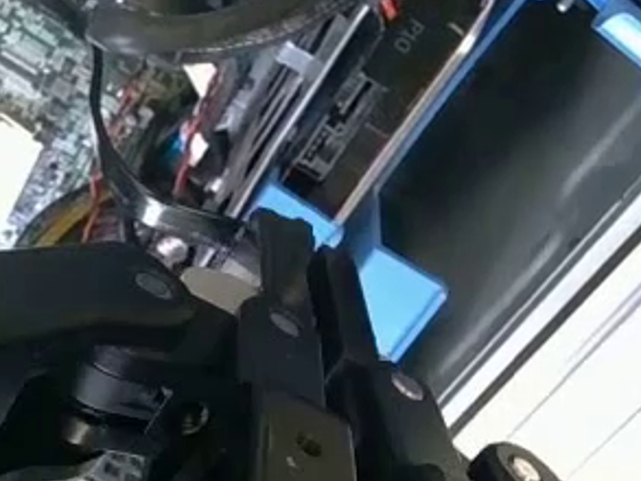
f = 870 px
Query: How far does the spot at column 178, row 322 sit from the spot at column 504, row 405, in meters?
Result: around 0.324 m
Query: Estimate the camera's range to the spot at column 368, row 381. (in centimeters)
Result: around 12.2 cm
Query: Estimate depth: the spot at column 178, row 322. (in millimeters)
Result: around 107 mm
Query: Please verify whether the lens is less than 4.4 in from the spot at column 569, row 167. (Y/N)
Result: N
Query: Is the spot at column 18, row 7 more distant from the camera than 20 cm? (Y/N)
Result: Y
